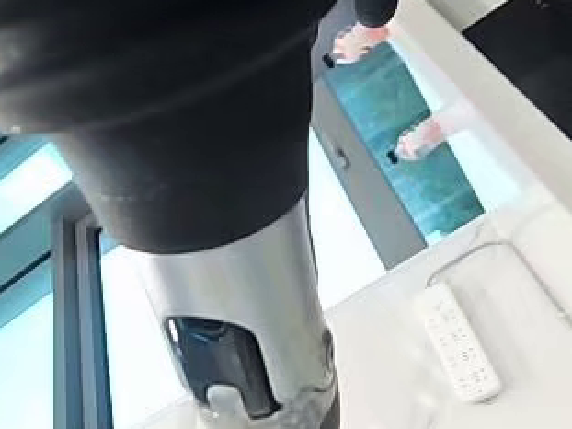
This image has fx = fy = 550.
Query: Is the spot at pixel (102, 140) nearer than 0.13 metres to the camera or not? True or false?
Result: True.
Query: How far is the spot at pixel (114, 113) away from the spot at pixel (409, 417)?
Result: About 0.723 metres.
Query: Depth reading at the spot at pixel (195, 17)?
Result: About 0.057 metres.
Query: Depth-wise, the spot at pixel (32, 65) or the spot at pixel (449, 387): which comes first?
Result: The spot at pixel (32, 65).
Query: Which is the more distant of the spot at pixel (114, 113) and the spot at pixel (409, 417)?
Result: The spot at pixel (409, 417).
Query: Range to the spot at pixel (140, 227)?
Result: About 0.070 metres.
